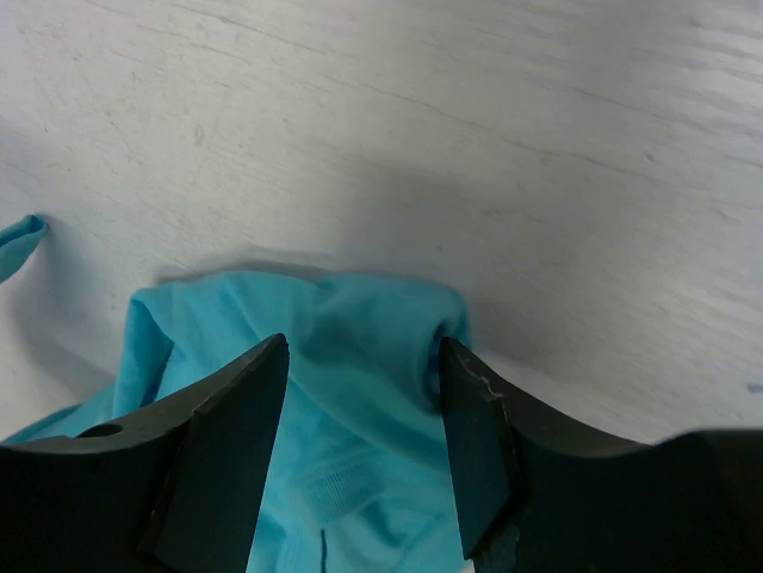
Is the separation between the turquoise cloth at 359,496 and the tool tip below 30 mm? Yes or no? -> No
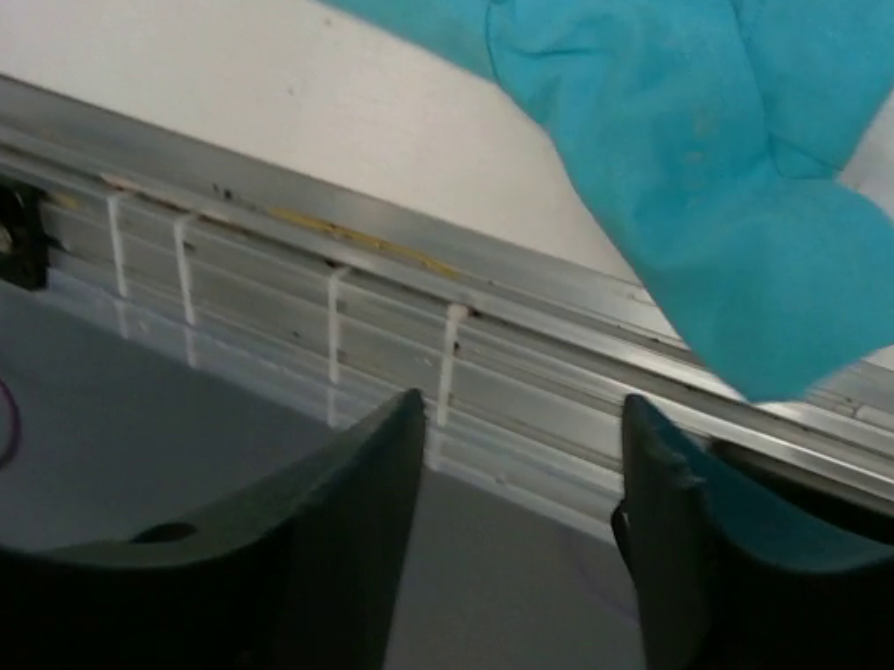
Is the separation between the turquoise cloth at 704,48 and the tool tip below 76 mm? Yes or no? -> No
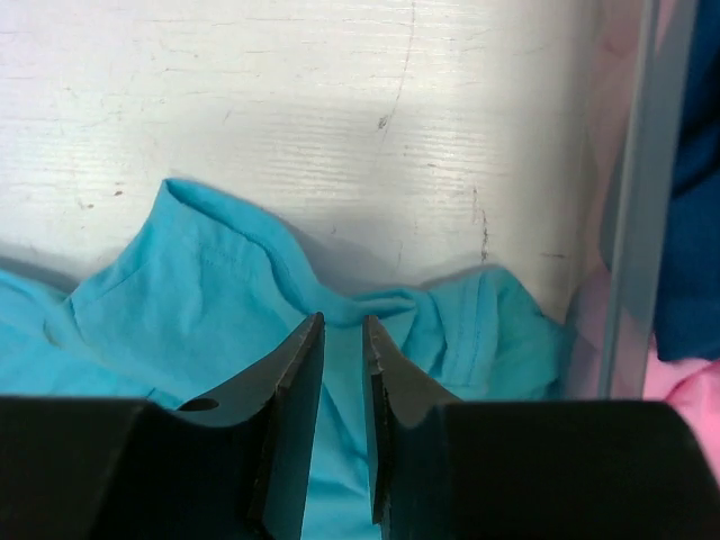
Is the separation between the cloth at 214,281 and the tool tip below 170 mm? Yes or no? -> Yes
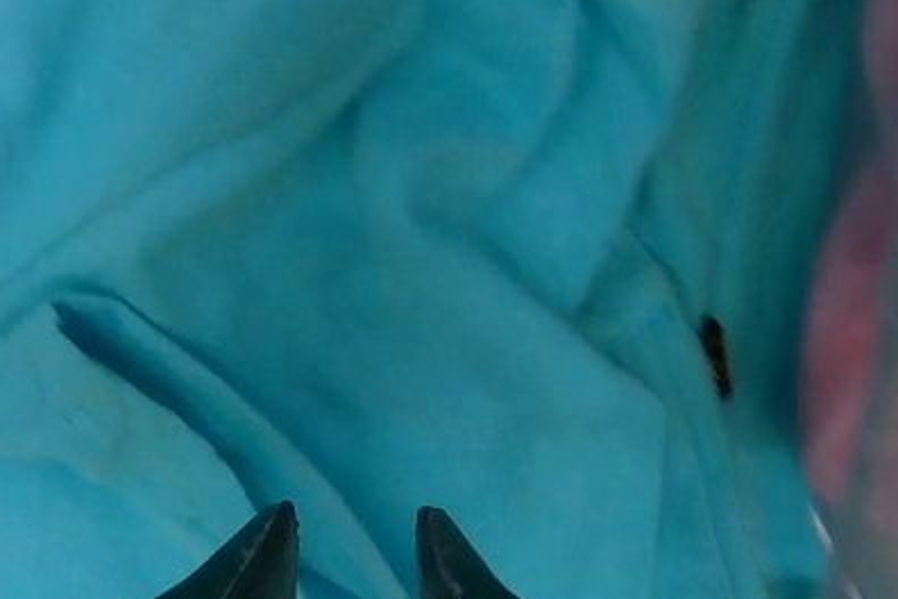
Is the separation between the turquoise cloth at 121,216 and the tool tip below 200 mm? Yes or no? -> Yes
